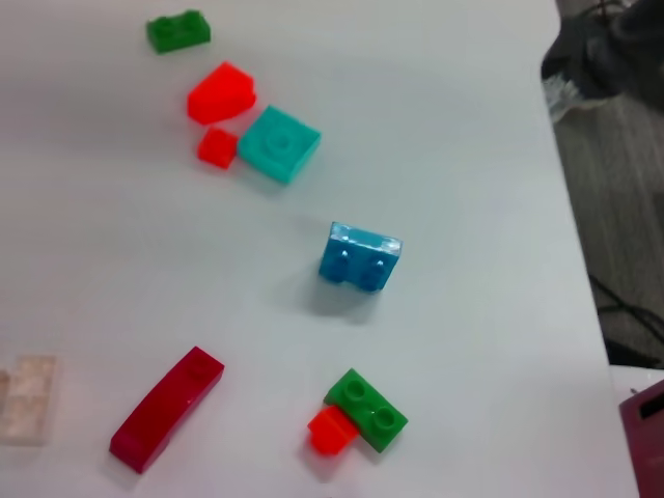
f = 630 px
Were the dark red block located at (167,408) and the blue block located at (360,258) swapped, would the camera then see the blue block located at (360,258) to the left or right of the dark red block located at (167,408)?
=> Left.
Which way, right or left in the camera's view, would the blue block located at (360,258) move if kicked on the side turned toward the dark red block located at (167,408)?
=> Right.
